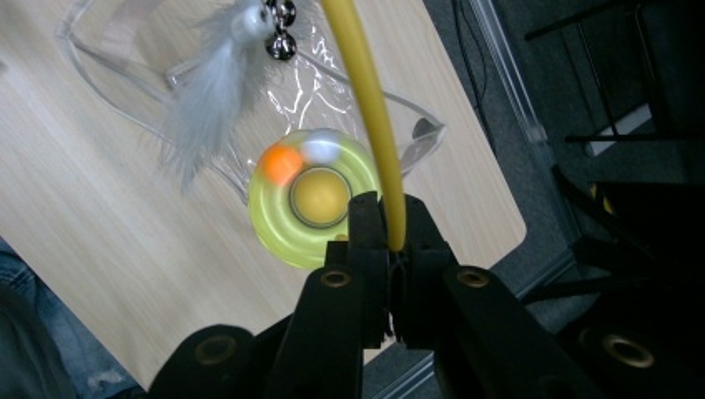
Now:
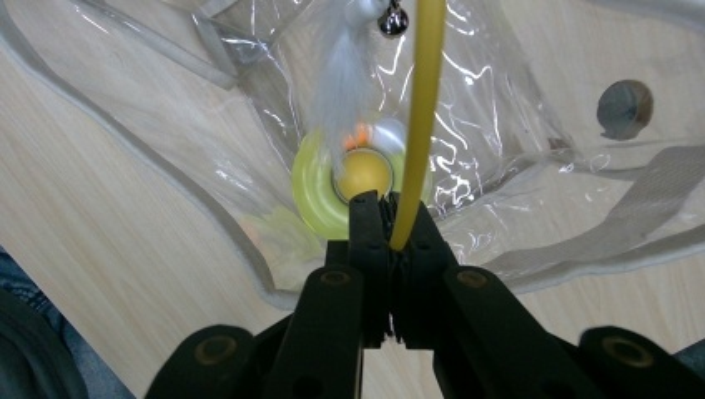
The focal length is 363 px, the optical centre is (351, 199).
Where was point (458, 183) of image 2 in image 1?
hidden
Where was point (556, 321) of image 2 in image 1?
hidden
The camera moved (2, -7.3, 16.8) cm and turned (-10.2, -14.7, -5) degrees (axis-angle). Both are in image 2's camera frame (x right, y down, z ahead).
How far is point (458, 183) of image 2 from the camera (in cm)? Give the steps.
Match in image 1: hidden, so can't triangulate
Depth by eye ≈ 31.2 cm
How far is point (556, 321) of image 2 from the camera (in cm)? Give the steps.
Match in image 1: hidden, so can't triangulate
Depth by eye ≈ 37.1 cm
